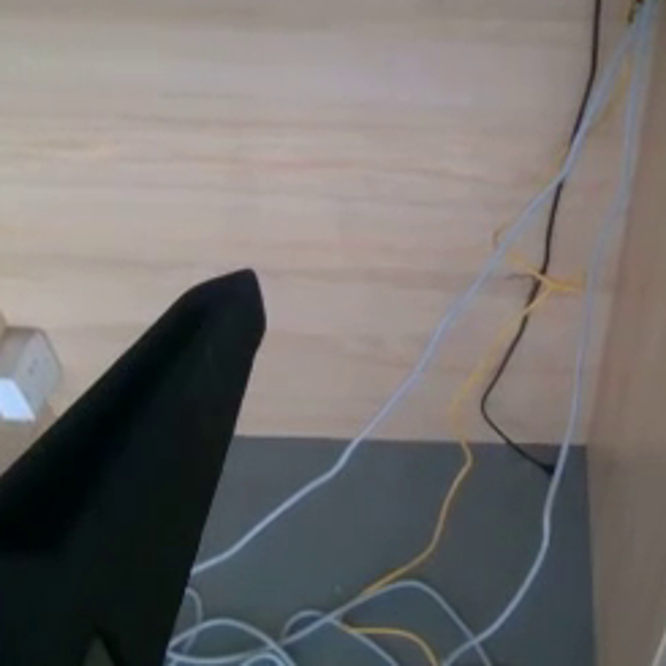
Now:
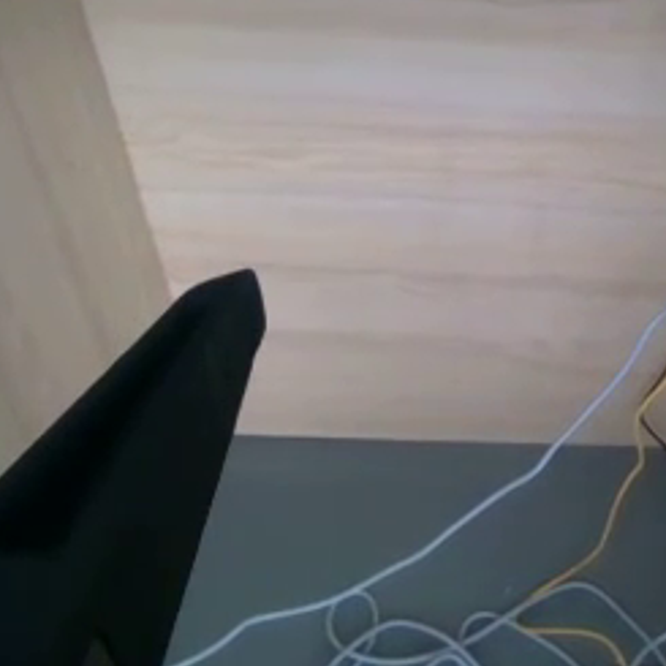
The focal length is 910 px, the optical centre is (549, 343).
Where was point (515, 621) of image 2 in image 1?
[339, 619]
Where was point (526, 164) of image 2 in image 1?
[318, 154]
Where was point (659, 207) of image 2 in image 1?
[463, 198]
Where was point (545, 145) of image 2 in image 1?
[333, 134]
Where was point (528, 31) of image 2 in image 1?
[292, 17]
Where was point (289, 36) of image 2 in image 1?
[50, 24]
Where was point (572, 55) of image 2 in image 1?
[342, 42]
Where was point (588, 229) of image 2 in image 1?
[395, 221]
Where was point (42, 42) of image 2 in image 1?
out of view
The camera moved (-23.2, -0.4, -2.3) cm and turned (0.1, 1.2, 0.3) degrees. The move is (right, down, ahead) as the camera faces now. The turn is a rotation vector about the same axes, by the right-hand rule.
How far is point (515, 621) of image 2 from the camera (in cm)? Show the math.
Same point in image 1: (339, 619)
Lens distortion: small
With the camera's turn undone = (339, 619) rotated by (-0.1, -1.2, -0.3) degrees = (320, 623)
Parallax in x = 320 - 515 = -195 px
Pixels from centre = 320 - 549 = -229 px
Depth = (focal length · move right - pixels from centre · move ahead) / parallax = (910 · (-23.2) - (-229) · (-2.3)) / (-195) = (-21112 - 526.7) / (-195) = -21638.7 / (-195) = 111.0 cm
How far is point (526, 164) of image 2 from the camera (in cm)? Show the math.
Same point in image 1: (318, 154)
Lens distortion: small
With the camera's turn undone = (318, 154) rotated by (-0.1, -1.2, -0.3) degrees = (297, 156)
Parallax in x = 297 - 526 = -229 px
Pixels from centre = 297 - 549 = -252 px
Depth = (focal length · move right - pixels from centre · move ahead) / parallax = (910 · (-23.2) - (-252) · (-2.3)) / (-229) = (-21112 - 579.6) / (-229) = -21691.6 / (-229) = 94.7 cm
